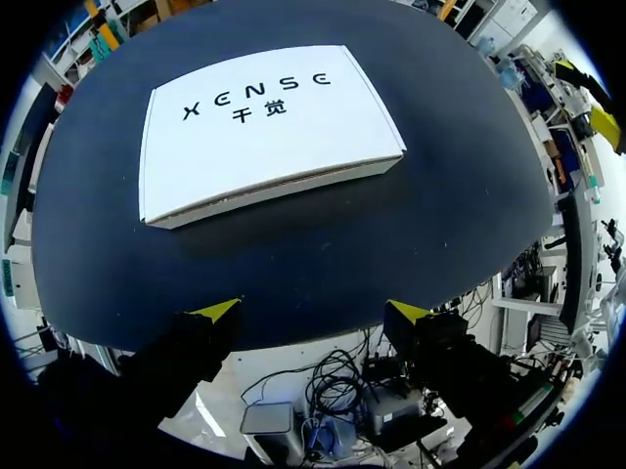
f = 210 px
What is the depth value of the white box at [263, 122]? The white box at [263, 122] sits about 12.3 centimeters away.
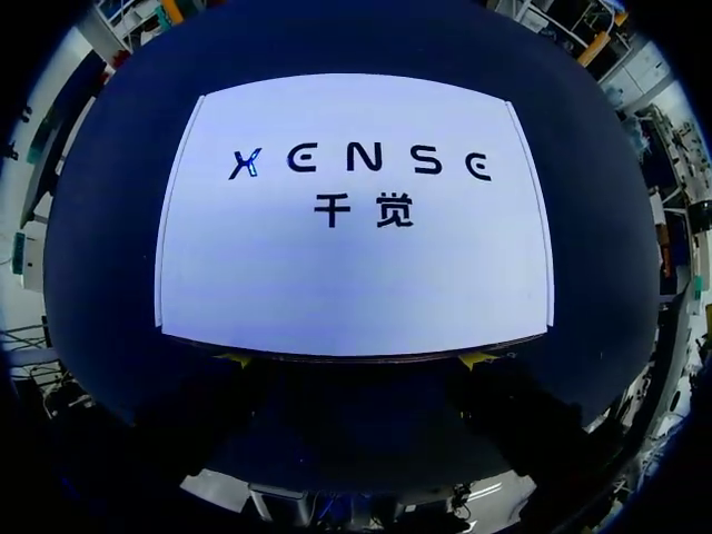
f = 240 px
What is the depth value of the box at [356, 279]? The box at [356, 279] sits about 8.0 centimeters away.
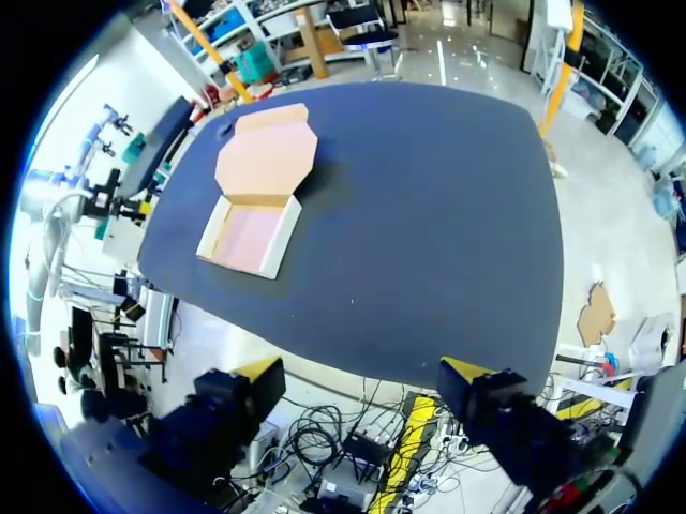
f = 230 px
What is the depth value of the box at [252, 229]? The box at [252, 229] sits about 40.1 centimeters away.
